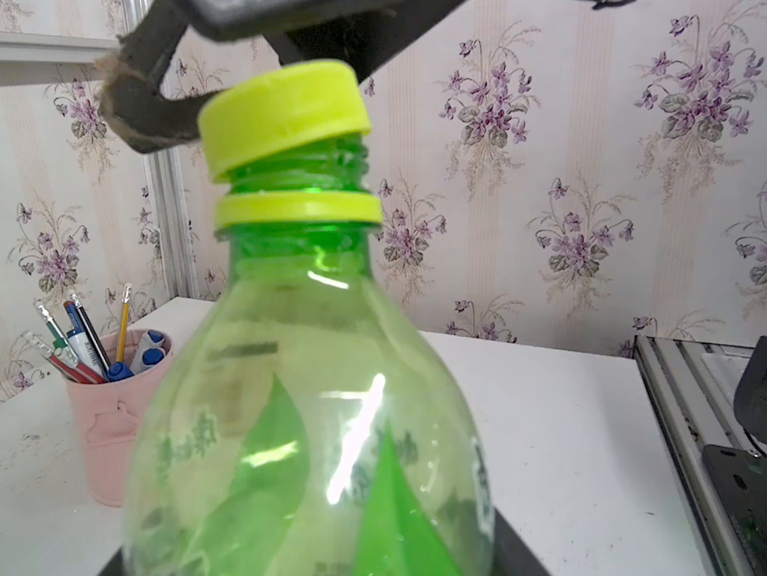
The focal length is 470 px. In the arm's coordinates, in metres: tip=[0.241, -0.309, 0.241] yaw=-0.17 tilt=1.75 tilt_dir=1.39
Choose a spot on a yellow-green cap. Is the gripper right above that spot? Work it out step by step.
Yellow-green cap: pixel (301, 103)
Going straight down, the gripper lands at: (324, 527)
Gap right in the picture ≈ 0.001 m
Gap up in the picture ≈ 0.000 m
Picture right, in the arm's axes = (cos(yaw), sin(yaw)) = (cos(-0.17), sin(-0.17)) = (0.986, -0.169)
Picture up, in the arm's axes = (-sin(yaw), cos(yaw)) = (0.169, 0.986)
Move = gap right * picture right + gap up * picture up = 0.001 * (0.986, -0.169) + 0.000 * (0.169, 0.986) = (0.001, 0.000) m
New position = tip + move = (0.241, -0.309) + (0.001, 0.000) = (0.242, -0.309) m
Distance to move = sqrt(0.001^2 + 0.000^2) = 0.001 m
Lined up (within 0.02 m)? 0.001 < 0.02, so yes
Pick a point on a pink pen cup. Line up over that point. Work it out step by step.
Pink pen cup: pixel (109, 407)
Going straight down, the gripper lands at: (324, 527)
Gap right in the picture ≈ -0.178 m
Gap up in the picture ≈ 0.257 m
Picture right, in the arm's axes = (cos(yaw), sin(yaw)) = (cos(-0.17), sin(-0.17)) = (0.986, -0.169)
Picture up, in the arm's axes = (-sin(yaw), cos(yaw)) = (0.169, 0.986)
Move = gap right * picture right + gap up * picture up = -0.178 * (0.986, -0.169) + 0.257 * (0.169, 0.986) = (-0.132, 0.283) m
New position = tip + move = (0.241, -0.309) + (-0.132, 0.283) = (0.109, -0.026) m
Distance to move = sqrt((-0.132)^2 + 0.283^2) = 0.312 m
Lined up already (within 0.02 m)? 0.312 >= 0.02, so no
